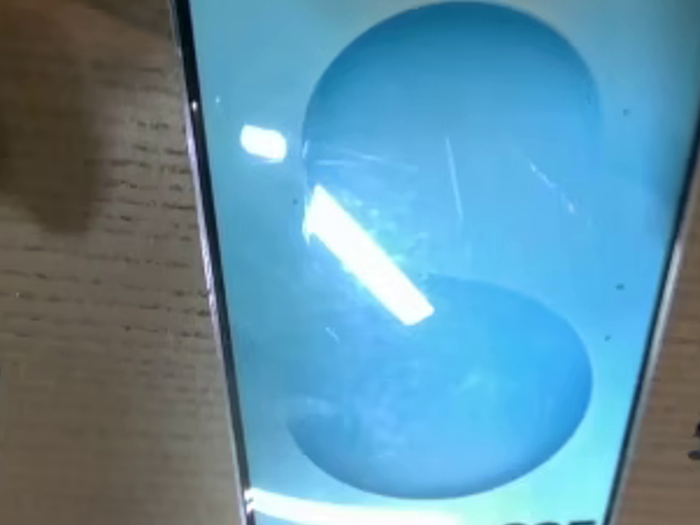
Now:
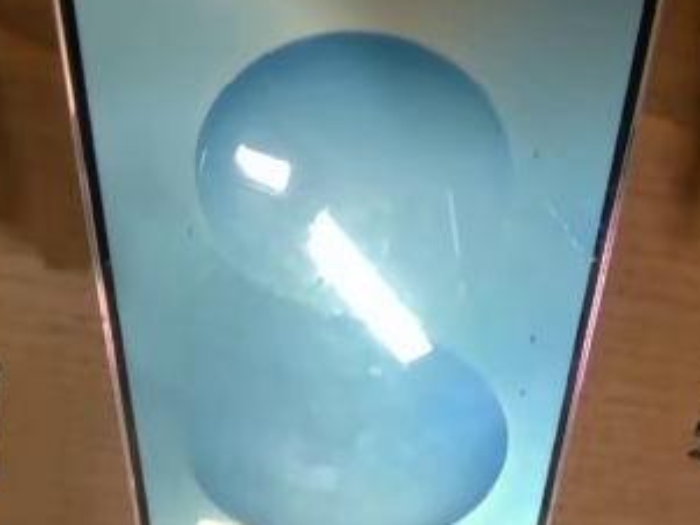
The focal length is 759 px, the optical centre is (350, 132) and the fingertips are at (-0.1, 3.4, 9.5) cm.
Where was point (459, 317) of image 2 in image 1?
[549, 271]
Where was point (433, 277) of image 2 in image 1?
[526, 234]
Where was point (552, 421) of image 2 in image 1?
[634, 367]
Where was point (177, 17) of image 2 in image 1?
out of view
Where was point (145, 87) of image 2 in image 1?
[256, 66]
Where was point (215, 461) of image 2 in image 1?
[312, 422]
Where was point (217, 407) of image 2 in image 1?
[315, 368]
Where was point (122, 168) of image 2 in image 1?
[231, 145]
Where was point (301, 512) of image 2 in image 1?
[391, 467]
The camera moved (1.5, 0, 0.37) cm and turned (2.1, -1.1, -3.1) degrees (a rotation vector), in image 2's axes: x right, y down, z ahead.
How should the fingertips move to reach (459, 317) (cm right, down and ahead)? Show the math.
Same point in image 1: (549, 271)
Lens distortion: small
Without the rotation = (549, 271) rotated by (-2.1, 1.1, 3.1) degrees = (558, 312)
Disparity in x = 558 - 459 = 99 px
Pixels from centre = 558 - 350 = 208 px
Depth = (focal length * move right - pixels from centre * move ahead) / disparity = (759 * 1.5 - 208 * 0.37) / 99 = (1138.5 - 76.96) / 99 = 1061.54 / 99 = 10.7 cm
Right of the camera = (x - centre x) * depth / focal length = (459 - 350) * 10.7 / 759 = 1.5 cm
Down from the camera = (y - centre y) * depth / focal length = (317 - 132) * 10.7 / 759 = 2.6 cm
From the fingertips = (right, down, depth) - fingertips = (1.5, 2.6, 10.7) - (-0.1, 3.4, 9.5) = (1.6, -0.8, 1.2) cm
Would the fingertips close on that exact spot? maybe
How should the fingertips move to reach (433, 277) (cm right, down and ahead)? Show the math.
Same point in image 1: (526, 234)
Lens distortion: small
Without the rotation = (526, 234) rotated by (-2.1, 1.1, 3.1) degrees = (536, 273)
Disparity in x = 536 - 433 = 103 px
Pixels from centre = 536 - 350 = 186 px
Depth = (focal length * move right - pixels from centre * move ahead) / disparity = (759 * 1.5 - 186 * 0.37) / 103 = (1138.5 - 68.82) / 103 = 1069.68 / 103 = 10.4 cm
Right of the camera = (x - centre x) * depth / focal length = (433 - 350) * 10.4 / 759 = 1.1 cm
Down from the camera = (y - centre y) * depth / focal length = (277 - 132) * 10.4 / 759 = 2.0 cm
From the fingertips = (right, down, depth) - fingertips = (1.1, 2.0, 10.4) - (-0.1, 3.4, 9.5) = (1.2, -1.4, 0.9) cm
Would the fingertips close on that exact spot? maybe
